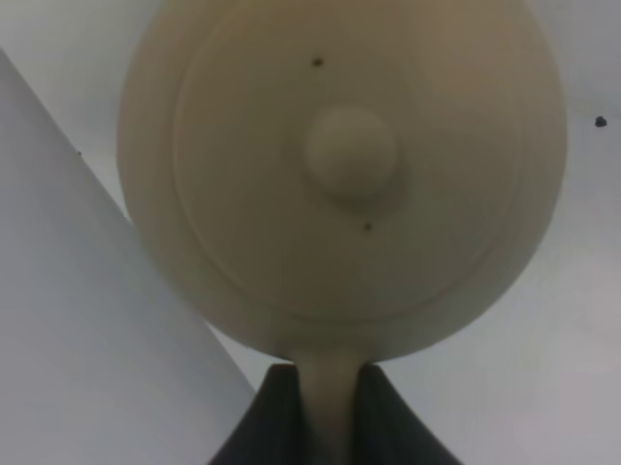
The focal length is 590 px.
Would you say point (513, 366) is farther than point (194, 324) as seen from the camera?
No

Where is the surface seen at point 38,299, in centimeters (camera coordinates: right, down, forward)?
(-13.2, 3.4, 29.1)

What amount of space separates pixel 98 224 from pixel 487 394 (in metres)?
0.190

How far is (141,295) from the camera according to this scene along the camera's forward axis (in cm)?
30.0

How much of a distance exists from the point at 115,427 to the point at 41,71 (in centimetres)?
19.8

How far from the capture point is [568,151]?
173 millimetres

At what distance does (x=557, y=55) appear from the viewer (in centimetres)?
15.9

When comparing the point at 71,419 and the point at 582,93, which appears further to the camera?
the point at 71,419

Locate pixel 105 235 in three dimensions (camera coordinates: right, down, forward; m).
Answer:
(-0.097, 0.003, 0.282)

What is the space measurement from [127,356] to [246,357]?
0.068 m

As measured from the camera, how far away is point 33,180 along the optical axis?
0.263 metres

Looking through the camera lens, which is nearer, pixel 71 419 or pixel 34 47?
pixel 34 47

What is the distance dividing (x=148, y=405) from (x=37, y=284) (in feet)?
0.308

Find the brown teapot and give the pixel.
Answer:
(242, 193)

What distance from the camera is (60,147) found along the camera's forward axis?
25.8 centimetres

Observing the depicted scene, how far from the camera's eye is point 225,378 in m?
0.323

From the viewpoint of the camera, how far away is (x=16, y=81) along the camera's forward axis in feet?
0.795

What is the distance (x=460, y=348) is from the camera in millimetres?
239
